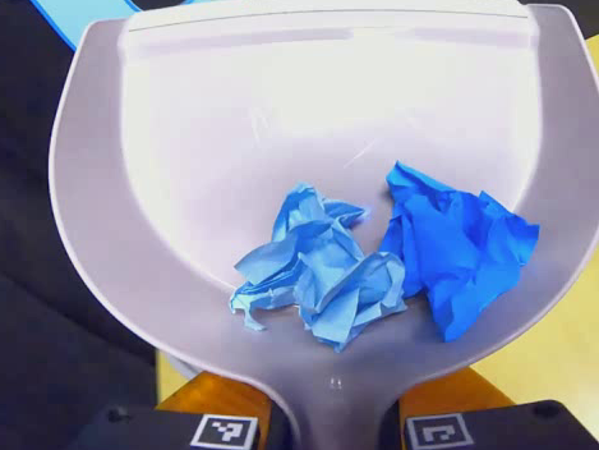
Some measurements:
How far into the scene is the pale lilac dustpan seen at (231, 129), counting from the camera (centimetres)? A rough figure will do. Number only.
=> 15
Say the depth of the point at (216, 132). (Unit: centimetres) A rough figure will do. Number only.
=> 15
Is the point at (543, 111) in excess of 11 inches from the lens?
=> No.
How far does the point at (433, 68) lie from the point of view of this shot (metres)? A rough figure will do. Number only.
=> 0.14
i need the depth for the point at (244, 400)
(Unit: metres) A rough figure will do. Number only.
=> 0.10
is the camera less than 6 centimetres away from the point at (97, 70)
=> No.
